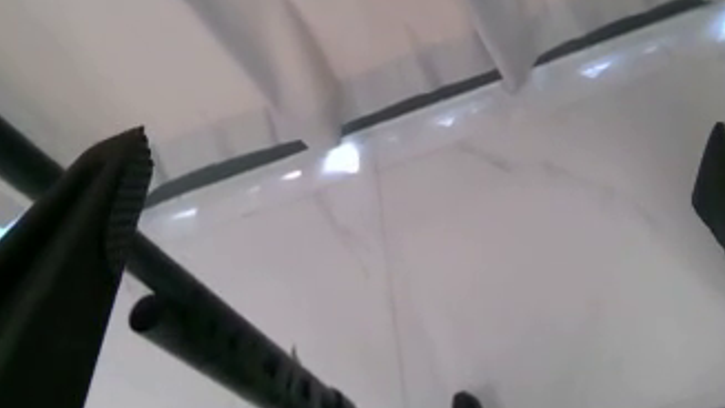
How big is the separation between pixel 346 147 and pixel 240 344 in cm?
101.4

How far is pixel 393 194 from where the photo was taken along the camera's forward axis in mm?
1372

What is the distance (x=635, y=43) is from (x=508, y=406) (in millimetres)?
714

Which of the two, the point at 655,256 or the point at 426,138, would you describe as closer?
the point at 655,256

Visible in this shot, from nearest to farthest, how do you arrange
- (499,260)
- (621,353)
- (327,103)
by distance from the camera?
(621,353) < (499,260) < (327,103)

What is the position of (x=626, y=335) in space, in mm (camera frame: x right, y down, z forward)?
(388, 193, 1053)

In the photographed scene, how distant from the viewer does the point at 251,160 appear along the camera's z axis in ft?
5.020

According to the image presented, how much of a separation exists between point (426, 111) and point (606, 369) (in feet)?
2.029

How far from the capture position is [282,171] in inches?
59.47

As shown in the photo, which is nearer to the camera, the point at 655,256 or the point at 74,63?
the point at 655,256

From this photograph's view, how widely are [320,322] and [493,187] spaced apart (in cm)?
39.0

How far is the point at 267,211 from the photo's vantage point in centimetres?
147.8

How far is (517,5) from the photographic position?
1.276 meters

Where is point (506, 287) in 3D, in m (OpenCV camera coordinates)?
(0.237, 0.135, 1.175)

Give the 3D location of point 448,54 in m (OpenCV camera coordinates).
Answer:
(0.169, -0.286, 1.365)

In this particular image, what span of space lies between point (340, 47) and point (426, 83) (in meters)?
0.188

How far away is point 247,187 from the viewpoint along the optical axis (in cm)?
153.0

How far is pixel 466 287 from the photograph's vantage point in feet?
3.950

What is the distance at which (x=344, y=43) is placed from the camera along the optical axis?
134.1 cm

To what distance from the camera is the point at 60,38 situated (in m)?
1.253

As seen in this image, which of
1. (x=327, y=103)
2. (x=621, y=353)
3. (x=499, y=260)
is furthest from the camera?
(x=327, y=103)

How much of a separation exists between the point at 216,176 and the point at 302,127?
0.249 metres
